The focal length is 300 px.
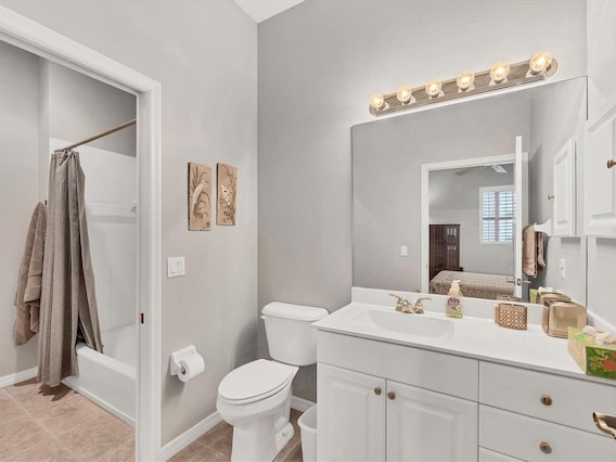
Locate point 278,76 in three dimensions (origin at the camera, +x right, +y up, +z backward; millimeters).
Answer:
(-228, 1176, -2317)

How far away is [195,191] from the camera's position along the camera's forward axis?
187 cm

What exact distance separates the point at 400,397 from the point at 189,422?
133 cm

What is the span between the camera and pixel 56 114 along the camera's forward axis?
2.58 m

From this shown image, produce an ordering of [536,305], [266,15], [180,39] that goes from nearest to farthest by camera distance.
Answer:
[536,305], [180,39], [266,15]

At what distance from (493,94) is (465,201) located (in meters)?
0.56

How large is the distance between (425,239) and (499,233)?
1.19 feet

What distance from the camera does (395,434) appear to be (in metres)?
1.33

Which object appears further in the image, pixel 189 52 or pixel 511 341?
pixel 189 52

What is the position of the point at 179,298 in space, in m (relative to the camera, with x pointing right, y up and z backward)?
(-0.76, -0.40, -1.79)

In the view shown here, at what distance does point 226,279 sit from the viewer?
213cm

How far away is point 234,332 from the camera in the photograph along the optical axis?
2.21m

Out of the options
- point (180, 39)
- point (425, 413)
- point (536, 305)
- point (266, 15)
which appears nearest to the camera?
point (425, 413)

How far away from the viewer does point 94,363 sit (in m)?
2.21

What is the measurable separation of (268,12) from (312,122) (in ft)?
3.10

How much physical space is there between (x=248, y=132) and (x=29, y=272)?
2.07m

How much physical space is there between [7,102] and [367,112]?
2.89 metres

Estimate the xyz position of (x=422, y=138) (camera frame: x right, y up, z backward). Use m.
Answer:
(0.67, 0.54, -1.80)

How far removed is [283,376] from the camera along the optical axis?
172cm

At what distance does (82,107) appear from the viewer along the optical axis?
2.72 m

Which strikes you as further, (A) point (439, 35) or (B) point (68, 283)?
(B) point (68, 283)

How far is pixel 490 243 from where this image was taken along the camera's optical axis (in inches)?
64.0
